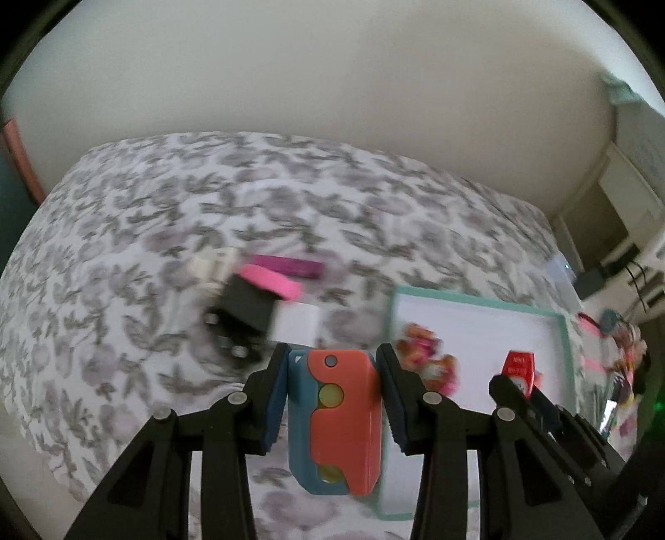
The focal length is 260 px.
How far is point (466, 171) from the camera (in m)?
0.463
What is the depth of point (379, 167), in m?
0.408
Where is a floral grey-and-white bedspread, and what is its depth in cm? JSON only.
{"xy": [130, 359], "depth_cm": 21.3}
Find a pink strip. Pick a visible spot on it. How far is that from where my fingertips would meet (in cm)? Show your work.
Where the fingertips would meet: pixel (331, 352), depth ≈ 13.1 cm
Pink strip: pixel (259, 276), depth ≈ 22.7 cm
Ahead = object depth - fingertip depth = 22.7 - 13.1 = 9.6 cm
Right of the fingertips ≈ -6.5 cm
Down from the fingertips ≈ -4.3 cm
Total distance = sqrt(ahead^2 + right^2 + down^2) = sqrt(9.6^2 + (-6.5)^2 + (-4.3)^2) = 12.4 cm
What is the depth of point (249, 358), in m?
0.213
